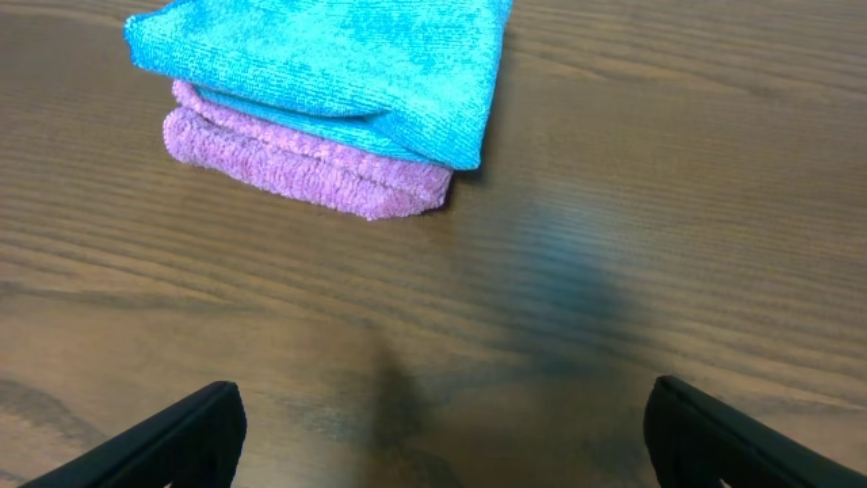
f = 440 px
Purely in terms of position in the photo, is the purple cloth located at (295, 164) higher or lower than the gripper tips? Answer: higher
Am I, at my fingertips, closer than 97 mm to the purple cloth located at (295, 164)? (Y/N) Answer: N
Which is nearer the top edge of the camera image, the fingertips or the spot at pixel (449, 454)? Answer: the fingertips
